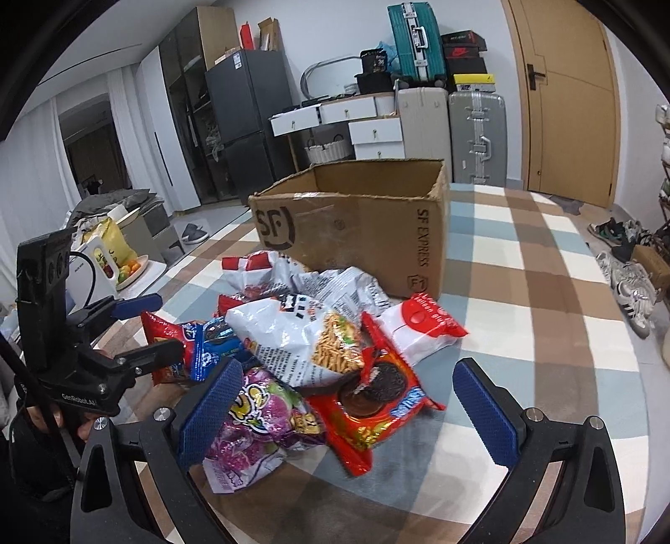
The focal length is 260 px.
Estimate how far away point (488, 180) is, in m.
1.698
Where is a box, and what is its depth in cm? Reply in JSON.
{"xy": [373, 216], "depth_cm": 23.6}
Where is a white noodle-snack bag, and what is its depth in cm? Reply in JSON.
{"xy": [308, 344], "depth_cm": 16.9}
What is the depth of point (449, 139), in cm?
164.5
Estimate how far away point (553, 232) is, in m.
0.355
